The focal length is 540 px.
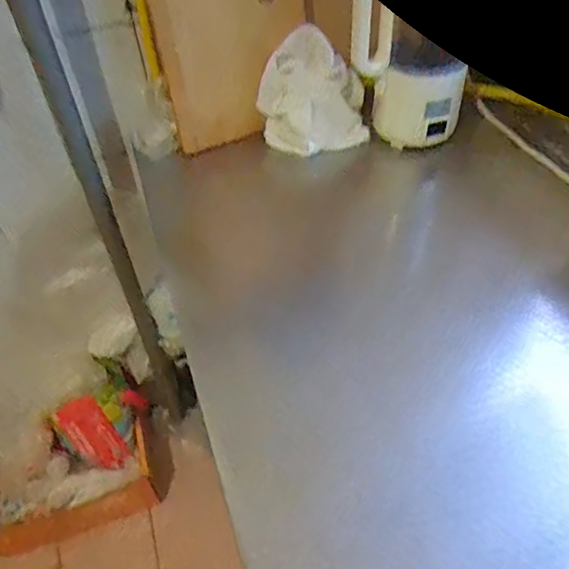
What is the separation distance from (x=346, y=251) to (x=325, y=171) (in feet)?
0.582

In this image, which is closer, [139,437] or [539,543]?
[539,543]

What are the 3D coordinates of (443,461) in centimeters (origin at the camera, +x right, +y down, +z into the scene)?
(31.7, 35.4, 108.9)

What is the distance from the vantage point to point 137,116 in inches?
32.00

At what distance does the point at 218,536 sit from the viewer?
123.4 centimetres

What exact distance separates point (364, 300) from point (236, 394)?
38.5 centimetres

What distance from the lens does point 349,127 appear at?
0.809 metres

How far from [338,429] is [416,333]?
308mm

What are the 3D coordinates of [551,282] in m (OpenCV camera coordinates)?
(0.430, -0.003, 0.874)

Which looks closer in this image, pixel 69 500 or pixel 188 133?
pixel 188 133

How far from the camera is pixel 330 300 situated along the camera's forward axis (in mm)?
1097

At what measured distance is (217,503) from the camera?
1247 millimetres

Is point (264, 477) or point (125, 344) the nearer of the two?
point (125, 344)

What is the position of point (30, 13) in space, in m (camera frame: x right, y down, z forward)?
(-0.302, -0.321, 0.647)

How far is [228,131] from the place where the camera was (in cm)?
84.0

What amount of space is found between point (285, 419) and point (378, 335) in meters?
0.313

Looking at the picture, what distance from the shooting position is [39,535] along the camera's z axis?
43.03 inches

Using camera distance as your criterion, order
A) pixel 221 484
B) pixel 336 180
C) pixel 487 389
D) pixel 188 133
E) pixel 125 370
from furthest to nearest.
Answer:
1. pixel 221 484
2. pixel 125 370
3. pixel 487 389
4. pixel 336 180
5. pixel 188 133

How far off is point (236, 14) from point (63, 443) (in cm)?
86.9

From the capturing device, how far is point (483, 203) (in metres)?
0.877

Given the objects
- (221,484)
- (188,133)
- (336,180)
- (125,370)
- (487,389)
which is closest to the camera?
(188,133)

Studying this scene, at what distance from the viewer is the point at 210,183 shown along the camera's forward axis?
90.1 cm

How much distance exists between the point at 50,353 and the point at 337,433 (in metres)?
0.638
